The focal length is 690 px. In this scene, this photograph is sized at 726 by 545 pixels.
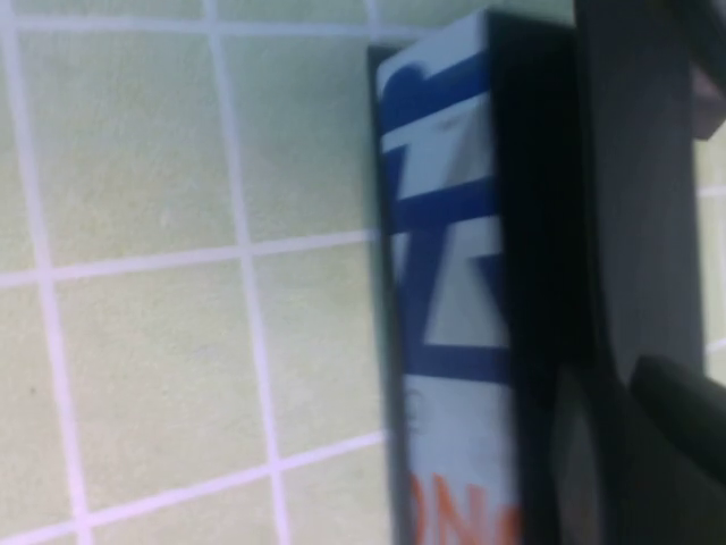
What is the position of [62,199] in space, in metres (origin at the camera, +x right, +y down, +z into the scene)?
(-0.058, -0.017, 0.135)

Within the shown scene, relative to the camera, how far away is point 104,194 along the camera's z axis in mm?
139

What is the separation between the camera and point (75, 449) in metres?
0.135

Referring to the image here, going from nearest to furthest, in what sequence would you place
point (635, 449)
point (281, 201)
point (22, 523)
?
point (635, 449), point (22, 523), point (281, 201)

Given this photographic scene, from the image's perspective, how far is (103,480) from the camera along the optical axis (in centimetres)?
13.7

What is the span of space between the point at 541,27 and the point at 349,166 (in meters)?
0.052

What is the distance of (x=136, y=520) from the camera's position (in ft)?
0.459

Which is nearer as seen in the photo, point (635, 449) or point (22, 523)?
point (635, 449)

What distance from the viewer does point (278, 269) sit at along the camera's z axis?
15.5cm

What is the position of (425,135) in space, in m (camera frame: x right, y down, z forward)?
(0.014, -0.033, 0.149)

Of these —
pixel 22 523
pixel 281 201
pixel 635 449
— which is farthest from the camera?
pixel 281 201

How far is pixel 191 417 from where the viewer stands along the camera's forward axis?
14.5cm

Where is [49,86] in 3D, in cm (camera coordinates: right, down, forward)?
(-6.0, -3.9, 13.5)

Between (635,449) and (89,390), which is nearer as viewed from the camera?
(635,449)

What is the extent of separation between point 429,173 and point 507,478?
0.065 metres

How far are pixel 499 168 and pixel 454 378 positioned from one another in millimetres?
44

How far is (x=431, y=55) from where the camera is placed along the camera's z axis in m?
0.147

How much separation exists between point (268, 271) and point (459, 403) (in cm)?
5.1

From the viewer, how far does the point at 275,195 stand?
0.510 feet

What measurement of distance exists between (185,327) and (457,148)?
6.8cm

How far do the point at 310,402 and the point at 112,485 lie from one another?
0.146 ft

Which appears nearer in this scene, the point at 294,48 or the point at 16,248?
the point at 16,248

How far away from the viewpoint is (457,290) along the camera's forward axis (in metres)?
0.142
